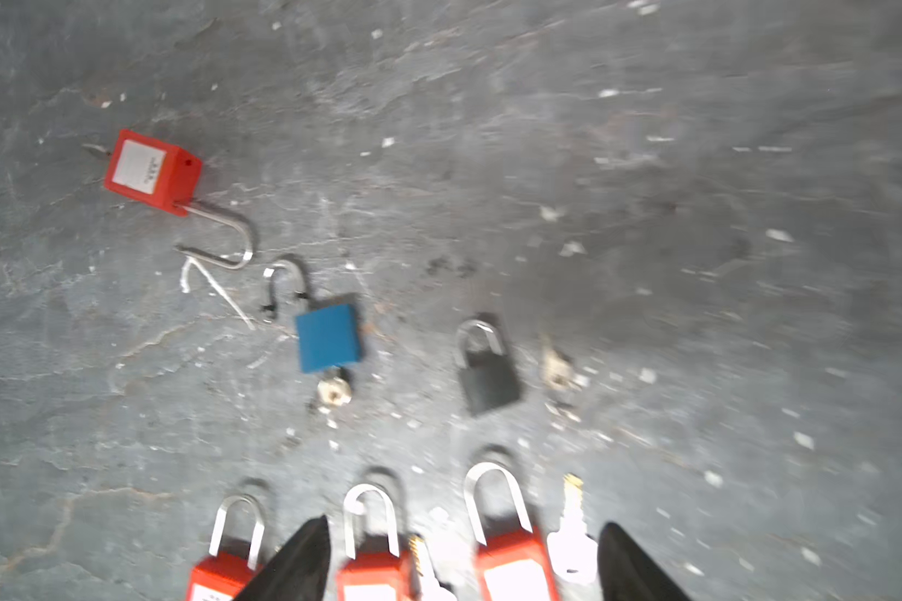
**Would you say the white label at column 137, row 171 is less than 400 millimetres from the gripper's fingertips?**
Yes.

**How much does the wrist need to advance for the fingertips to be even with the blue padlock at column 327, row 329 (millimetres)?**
139 millimetres.

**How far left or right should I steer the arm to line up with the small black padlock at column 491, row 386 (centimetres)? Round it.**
2 centimetres right.

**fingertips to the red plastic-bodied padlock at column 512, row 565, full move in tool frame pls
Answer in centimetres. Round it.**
3 centimetres right, 10 centimetres down and 6 centimetres forward.

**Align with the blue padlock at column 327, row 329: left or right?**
Left.

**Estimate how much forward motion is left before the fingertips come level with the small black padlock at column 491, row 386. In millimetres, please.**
113 millimetres.

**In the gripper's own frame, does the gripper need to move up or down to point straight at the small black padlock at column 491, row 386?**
Down.

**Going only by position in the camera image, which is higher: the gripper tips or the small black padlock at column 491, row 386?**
The small black padlock at column 491, row 386.

